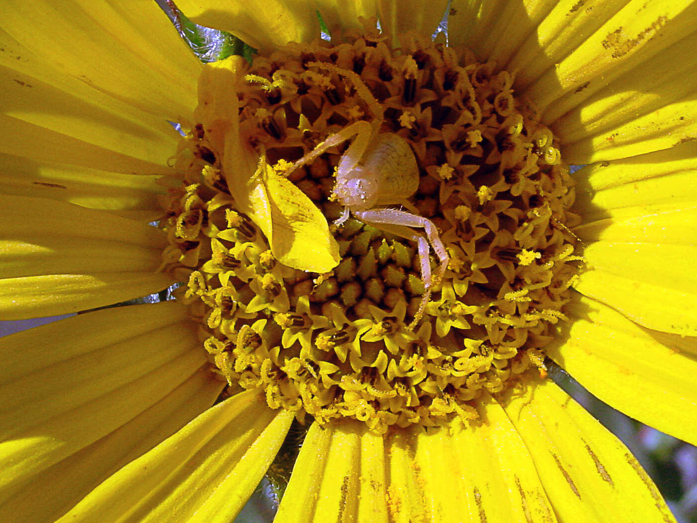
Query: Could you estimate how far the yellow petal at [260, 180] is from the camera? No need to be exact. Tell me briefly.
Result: Roughly 0.07 m from the viewpoint.
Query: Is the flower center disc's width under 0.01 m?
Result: no
